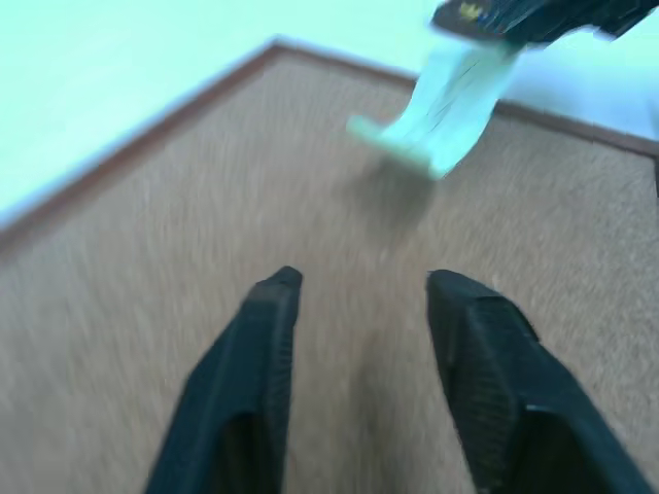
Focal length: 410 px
### Calculate the distance from the surface at (455,16) to the surface at (56,376).
around 42.1 cm

### What's the depth of the surface at (365,287) in this frame?
around 17.6 cm

### the camera and the surface at (283,295) less than 17 cm apart?
yes

### Guess how far the surface at (455,16) is from the lens.
around 38.3 cm

